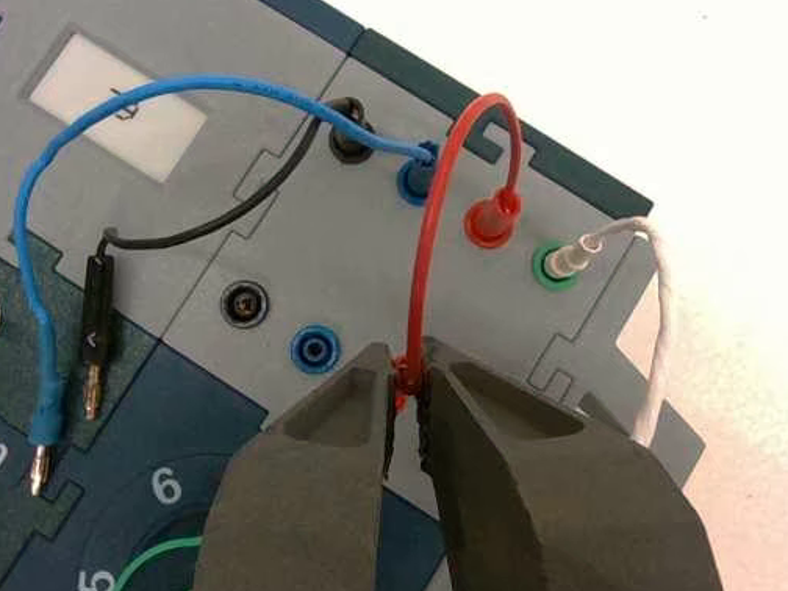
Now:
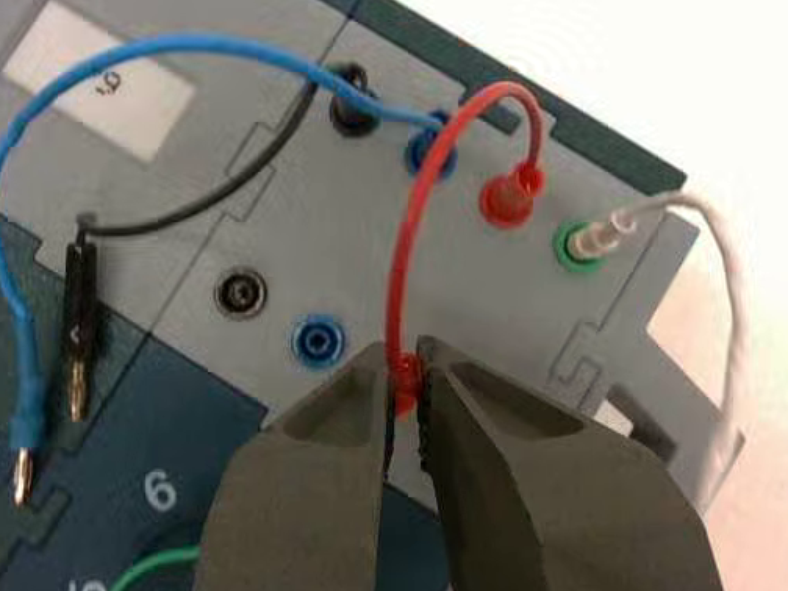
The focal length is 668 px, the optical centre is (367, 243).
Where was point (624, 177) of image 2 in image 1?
[594, 202]
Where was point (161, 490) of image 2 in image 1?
[168, 485]
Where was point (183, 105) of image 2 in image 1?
[196, 132]
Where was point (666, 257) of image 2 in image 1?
[634, 277]
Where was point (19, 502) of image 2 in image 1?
[35, 495]
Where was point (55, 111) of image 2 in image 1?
[82, 137]
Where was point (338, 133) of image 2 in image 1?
[337, 160]
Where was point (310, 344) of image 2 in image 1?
[307, 352]
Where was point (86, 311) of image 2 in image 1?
[103, 318]
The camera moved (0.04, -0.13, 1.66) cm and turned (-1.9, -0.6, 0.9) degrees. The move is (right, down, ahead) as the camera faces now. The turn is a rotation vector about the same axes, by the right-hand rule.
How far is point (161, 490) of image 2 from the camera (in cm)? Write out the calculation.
Same point in image 1: (168, 485)
Lens distortion: small
Without the rotation = (168, 485) rotated by (1.9, 0.6, -0.9) degrees = (181, 463)
Shift in y = 463 - 490 = -27 px
Pixels from centre = 463 - 243 = 220 px
Depth = (focal length · move down - pixels from centre · move ahead) / shift = (668 · (-0.13) - 220 · 1.66) / (-27) = (-86.84 - 365.2) / (-27) = -452.04 / (-27) = 16.7 cm
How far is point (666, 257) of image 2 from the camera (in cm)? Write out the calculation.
Same point in image 1: (634, 277)
Lens distortion: small
Without the rotation = (634, 277) rotated by (1.9, 0.6, -0.9) degrees = (642, 251)
Shift in x = 642 - 666 = -24 px
Pixels from centre = 642 - 367 = 275 px
Depth = (focal length · move right - pixels from centre · move ahead) / shift = (668 · 0.04 - 275 · 1.66) / (-24) = (26.72 - 456.5) / (-24) = -429.78 / (-24) = 17.9 cm
